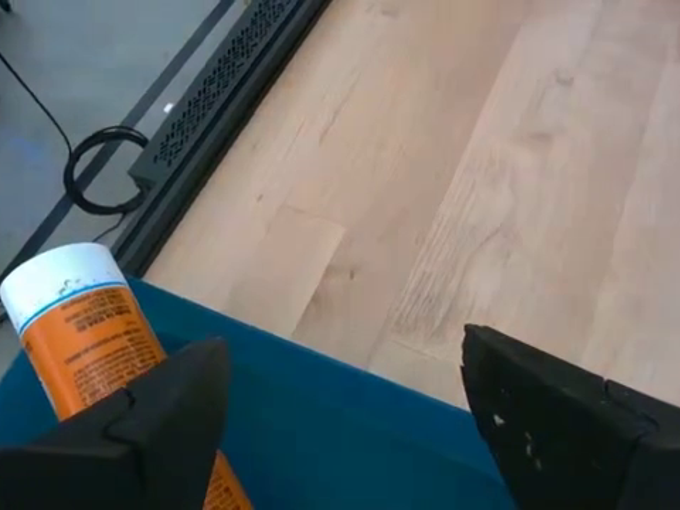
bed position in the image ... Not in view.
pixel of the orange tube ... [85, 340]
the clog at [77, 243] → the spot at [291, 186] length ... Clog not visible.
